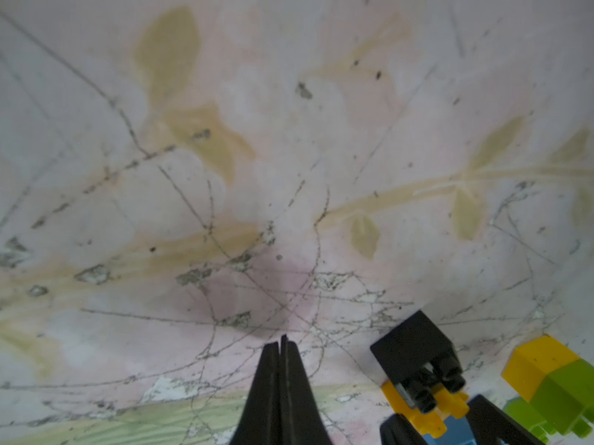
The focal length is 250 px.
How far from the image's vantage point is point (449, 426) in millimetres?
190

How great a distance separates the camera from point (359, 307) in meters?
0.113

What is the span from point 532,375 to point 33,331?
270mm

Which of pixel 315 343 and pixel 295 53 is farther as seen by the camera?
pixel 315 343

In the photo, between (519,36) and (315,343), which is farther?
(315,343)

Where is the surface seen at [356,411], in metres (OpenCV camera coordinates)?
(0.035, 0.105, 0.154)

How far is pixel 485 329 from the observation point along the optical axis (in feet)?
0.534

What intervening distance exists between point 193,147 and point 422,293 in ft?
0.384

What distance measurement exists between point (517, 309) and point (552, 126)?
10.9cm

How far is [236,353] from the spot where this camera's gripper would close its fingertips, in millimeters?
18

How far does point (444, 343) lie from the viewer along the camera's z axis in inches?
4.61

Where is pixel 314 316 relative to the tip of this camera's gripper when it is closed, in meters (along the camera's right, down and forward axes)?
(0.014, -0.012, 0.010)

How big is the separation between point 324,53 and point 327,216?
1.78 inches

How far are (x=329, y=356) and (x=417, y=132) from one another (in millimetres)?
98

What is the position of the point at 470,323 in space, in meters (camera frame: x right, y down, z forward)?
(0.099, 0.055, 0.153)

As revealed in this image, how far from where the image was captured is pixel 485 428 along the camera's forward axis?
0.152 meters

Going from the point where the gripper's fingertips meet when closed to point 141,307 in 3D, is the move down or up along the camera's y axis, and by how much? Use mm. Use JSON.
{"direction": "up", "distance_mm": 23}

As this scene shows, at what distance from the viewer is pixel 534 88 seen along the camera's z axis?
0.308 ft

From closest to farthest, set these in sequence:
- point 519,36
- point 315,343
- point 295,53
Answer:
point 295,53 < point 519,36 < point 315,343

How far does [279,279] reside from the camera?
9.2 cm

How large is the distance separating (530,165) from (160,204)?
0.143m

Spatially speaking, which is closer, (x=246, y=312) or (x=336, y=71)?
(x=336, y=71)

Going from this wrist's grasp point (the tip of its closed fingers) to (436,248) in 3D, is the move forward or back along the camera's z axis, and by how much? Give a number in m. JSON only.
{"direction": "forward", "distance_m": 0.018}

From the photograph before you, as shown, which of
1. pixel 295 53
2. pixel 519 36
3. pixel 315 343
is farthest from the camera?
pixel 315 343

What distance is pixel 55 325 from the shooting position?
0.070m

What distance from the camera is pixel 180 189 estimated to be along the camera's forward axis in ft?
0.218

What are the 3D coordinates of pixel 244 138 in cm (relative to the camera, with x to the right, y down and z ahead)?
(-1.5, -2.2, 6.7)
